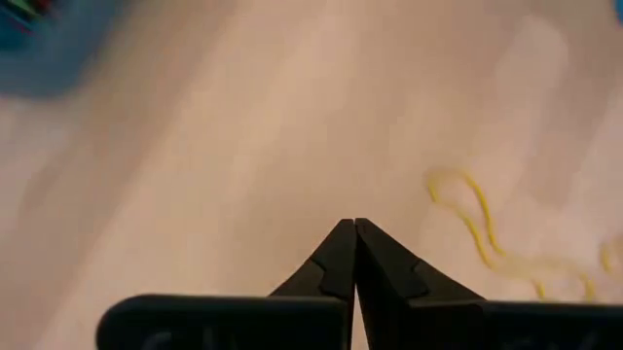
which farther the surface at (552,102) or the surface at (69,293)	the surface at (552,102)
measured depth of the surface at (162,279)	20.5 cm
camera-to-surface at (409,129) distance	23.1 cm
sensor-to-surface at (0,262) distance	19.4 cm
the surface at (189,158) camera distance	21.2 cm
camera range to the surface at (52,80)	20.1 cm
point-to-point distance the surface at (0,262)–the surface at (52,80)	11.9 cm
